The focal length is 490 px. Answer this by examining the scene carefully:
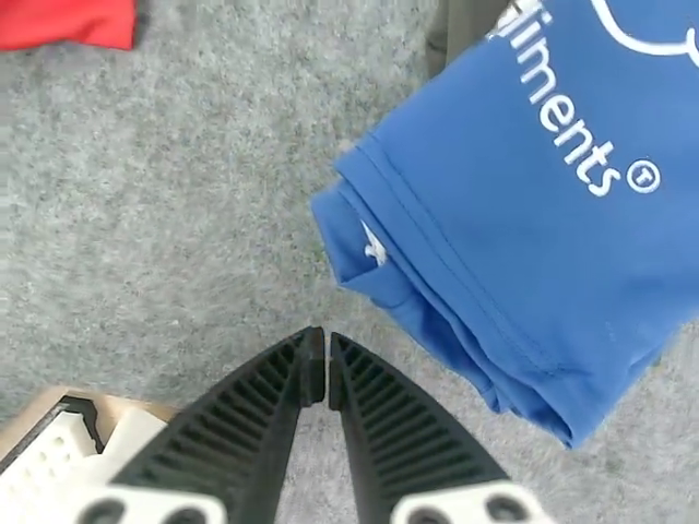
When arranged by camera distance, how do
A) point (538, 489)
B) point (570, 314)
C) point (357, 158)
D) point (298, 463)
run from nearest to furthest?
point (357, 158), point (570, 314), point (298, 463), point (538, 489)

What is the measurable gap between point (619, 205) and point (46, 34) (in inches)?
9.88

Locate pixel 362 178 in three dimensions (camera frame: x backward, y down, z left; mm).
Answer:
(-173, -30, -1)

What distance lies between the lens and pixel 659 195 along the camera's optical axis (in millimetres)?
201

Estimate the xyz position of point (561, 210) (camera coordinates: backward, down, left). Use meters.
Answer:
(-0.197, -0.021, -0.081)

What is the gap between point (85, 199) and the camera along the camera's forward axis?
0.23 m

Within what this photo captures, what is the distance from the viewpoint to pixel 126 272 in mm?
236

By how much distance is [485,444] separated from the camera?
0.990 feet

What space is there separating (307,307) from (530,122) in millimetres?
139

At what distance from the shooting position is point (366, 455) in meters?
0.09

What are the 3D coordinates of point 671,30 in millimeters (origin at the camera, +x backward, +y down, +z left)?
(-187, -89, -119)

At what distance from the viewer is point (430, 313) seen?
0.20 m

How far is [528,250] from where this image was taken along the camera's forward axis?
0.642 feet

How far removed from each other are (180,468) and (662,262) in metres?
0.20

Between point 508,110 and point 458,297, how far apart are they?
73 mm

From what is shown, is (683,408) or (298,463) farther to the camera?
(683,408)

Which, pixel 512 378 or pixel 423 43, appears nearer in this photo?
pixel 512 378

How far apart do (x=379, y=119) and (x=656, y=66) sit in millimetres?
119

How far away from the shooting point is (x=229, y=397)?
102 mm

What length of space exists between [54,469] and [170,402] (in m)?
0.06

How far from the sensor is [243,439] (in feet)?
0.30

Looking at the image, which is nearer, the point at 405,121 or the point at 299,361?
the point at 299,361

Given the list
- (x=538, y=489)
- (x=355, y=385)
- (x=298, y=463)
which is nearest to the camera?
(x=355, y=385)
